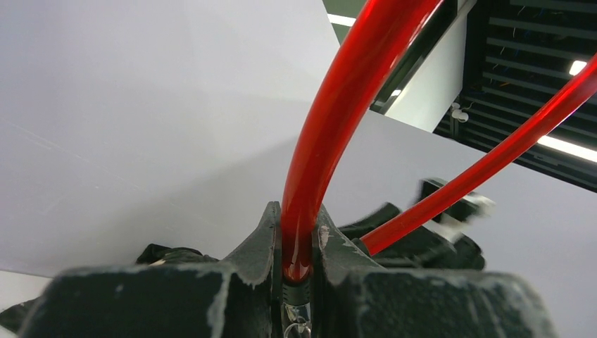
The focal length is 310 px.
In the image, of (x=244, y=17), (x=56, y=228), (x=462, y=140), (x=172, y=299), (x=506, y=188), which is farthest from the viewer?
(x=462, y=140)

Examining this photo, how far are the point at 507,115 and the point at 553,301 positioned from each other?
1.991 metres

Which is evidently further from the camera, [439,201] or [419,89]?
[419,89]

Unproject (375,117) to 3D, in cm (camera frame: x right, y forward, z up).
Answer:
(28.2, 118.5, 20.6)

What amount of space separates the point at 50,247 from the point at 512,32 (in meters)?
2.327

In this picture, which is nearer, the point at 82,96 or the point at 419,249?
the point at 419,249

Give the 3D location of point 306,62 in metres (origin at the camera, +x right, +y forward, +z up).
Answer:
(0.010, 0.929, 0.330)

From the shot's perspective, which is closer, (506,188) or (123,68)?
(123,68)

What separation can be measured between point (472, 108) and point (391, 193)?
1919 millimetres

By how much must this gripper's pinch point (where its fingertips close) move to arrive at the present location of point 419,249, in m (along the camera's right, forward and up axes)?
(0.117, 0.151, -0.060)

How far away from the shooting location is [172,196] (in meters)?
0.786

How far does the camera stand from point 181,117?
2.335 feet

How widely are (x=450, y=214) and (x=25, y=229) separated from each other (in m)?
0.737

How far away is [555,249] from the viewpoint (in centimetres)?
79.8

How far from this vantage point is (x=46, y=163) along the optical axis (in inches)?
21.89

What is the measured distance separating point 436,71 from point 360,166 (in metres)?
1.144

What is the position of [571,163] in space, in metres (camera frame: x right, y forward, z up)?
(2.099, 2.357, 0.051)

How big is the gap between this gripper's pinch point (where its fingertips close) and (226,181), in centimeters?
78.1

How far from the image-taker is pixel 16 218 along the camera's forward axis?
558mm

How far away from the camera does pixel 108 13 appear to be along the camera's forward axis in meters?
0.529

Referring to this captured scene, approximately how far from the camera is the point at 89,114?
0.572 meters

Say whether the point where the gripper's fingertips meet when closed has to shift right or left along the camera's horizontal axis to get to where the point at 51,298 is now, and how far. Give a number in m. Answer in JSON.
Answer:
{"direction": "left", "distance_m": 0.025}

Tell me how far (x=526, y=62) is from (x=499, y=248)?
162.9 centimetres

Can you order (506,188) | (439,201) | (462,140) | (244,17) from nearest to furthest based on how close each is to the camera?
(439,201) < (244,17) < (506,188) < (462,140)

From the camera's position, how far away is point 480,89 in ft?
7.502

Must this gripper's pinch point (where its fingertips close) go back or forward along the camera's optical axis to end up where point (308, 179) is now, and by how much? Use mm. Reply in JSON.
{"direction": "back", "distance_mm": 51}

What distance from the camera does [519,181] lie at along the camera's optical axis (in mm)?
900
